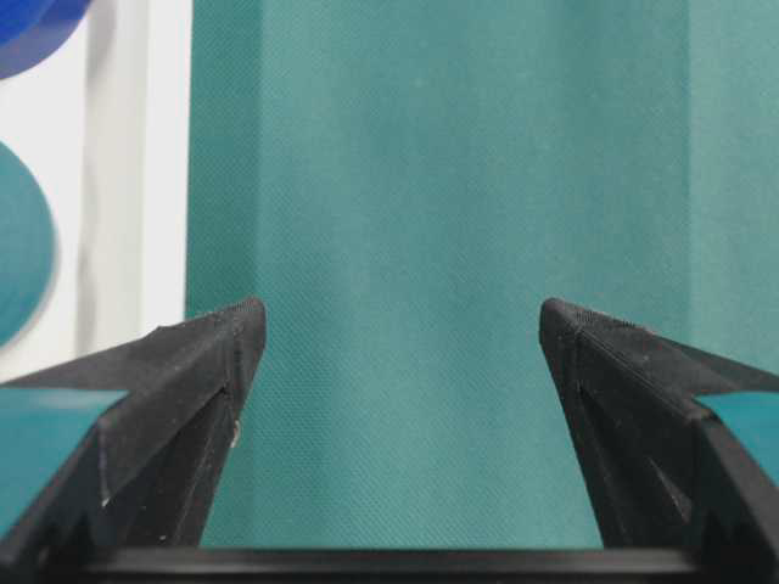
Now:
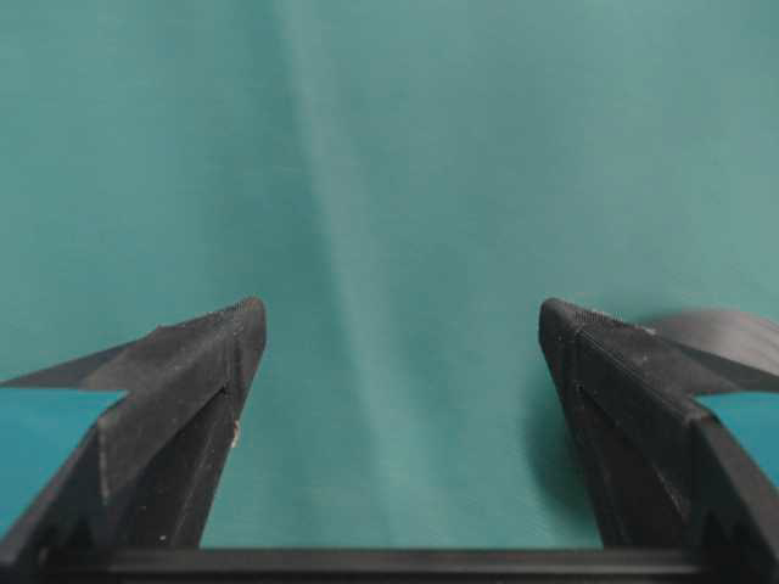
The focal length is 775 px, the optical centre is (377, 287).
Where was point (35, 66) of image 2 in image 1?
[442, 103]
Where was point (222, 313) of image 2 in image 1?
on the gripper
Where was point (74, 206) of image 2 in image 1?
[448, 249]
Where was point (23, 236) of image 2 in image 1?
[392, 265]
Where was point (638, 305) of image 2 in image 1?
out of view
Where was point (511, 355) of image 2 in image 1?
out of view
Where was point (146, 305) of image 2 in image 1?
[495, 365]
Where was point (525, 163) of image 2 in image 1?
out of view
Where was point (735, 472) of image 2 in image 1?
on the gripper
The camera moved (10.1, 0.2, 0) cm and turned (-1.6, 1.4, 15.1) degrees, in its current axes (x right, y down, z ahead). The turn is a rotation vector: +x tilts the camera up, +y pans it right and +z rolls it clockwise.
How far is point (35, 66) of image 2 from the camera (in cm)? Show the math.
In image 1: (442, 103)
Lens distortion: small
Without the rotation = (442, 103) rotated by (1.6, -1.4, -15.1) degrees = (370, 72)
Shift in x = 370 - 35 = 335 px
Pixels from centre = 370 - 377 = -7 px
Depth = (focal length * move right - pixels from centre * move ahead) / shift = (775 * 10.1 - (-7) * 0) / 335 = (7827.5 - 0) / 335 = 7827.5 / 335 = 23.4 cm
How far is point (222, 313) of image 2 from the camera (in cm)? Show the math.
In image 1: it moves with the camera, so can't triangulate
Depth ~ 14.9 cm
